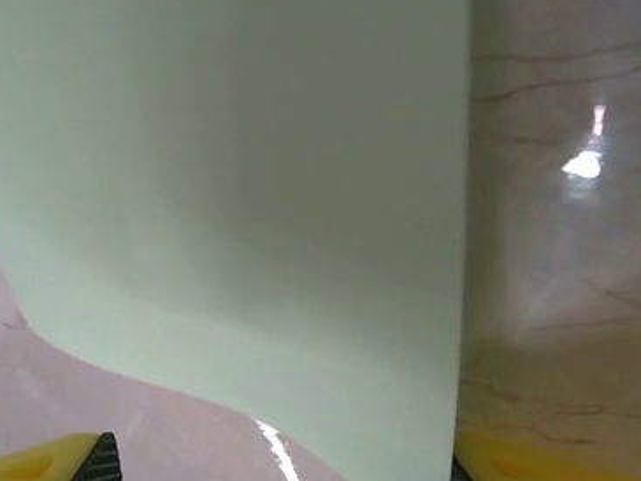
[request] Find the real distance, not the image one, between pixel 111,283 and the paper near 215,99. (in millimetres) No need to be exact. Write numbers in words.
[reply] Fifty-two millimetres
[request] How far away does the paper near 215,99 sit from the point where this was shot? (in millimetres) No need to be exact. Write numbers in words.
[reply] Seventy-eight millimetres
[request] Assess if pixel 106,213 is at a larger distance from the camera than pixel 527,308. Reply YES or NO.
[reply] YES
